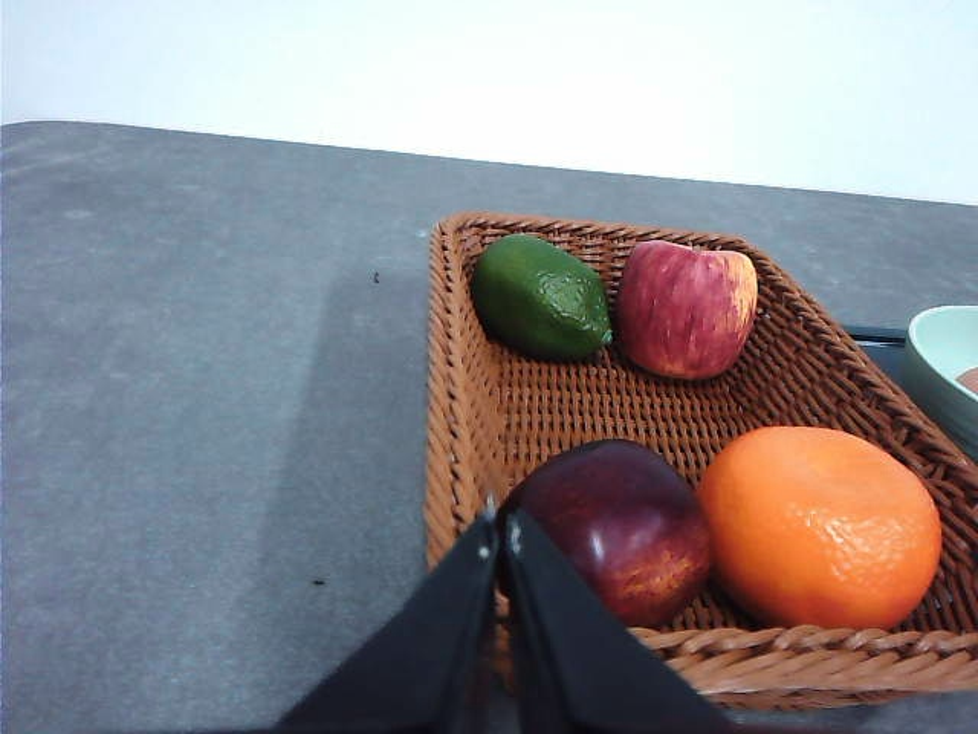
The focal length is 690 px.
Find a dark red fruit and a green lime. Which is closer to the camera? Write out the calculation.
Dark red fruit: at (613, 529), depth ≈ 19.9 cm
Green lime: at (541, 295), depth ≈ 34.8 cm
Depths: 19.9 < 34.8
Closer: dark red fruit
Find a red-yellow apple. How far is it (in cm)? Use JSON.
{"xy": [688, 306], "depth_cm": 33.5}
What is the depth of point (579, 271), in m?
0.357
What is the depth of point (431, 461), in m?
0.219
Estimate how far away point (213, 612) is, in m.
0.237
